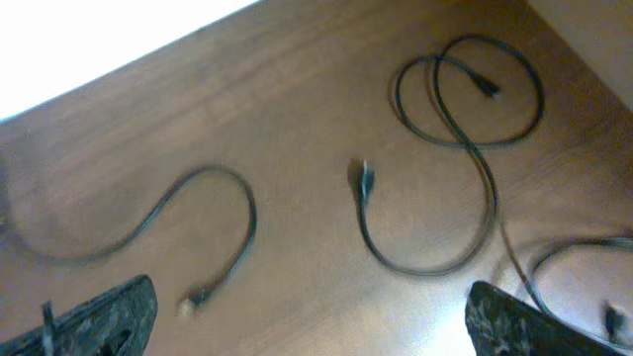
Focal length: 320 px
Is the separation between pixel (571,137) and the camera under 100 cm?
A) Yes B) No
A)
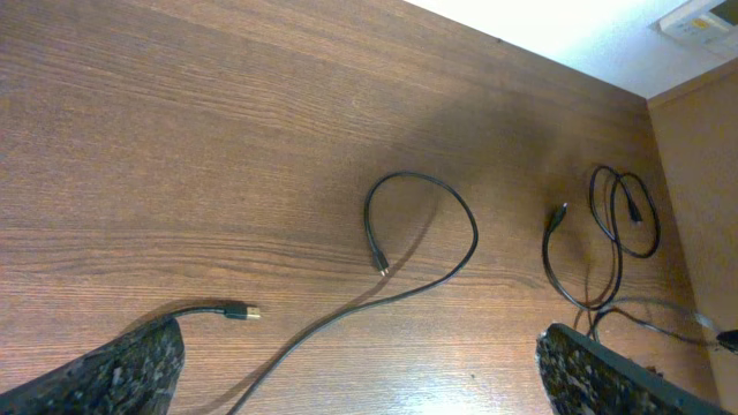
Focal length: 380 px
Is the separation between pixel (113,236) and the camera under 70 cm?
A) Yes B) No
A)
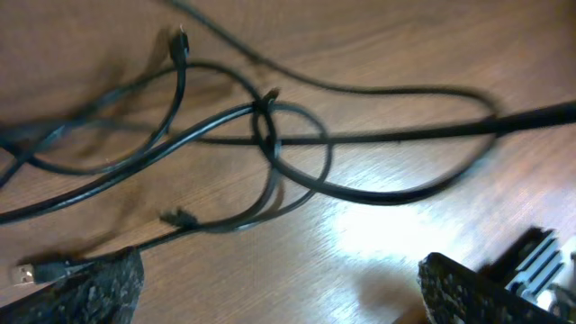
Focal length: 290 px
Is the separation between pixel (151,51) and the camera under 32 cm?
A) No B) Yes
B)
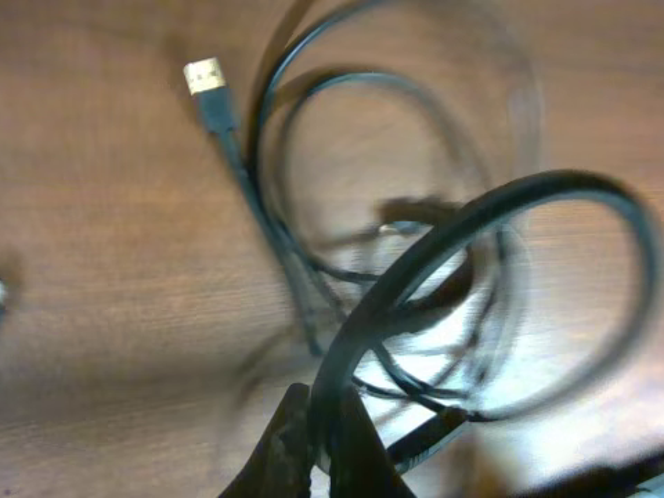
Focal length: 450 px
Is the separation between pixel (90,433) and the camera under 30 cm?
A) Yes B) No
A)
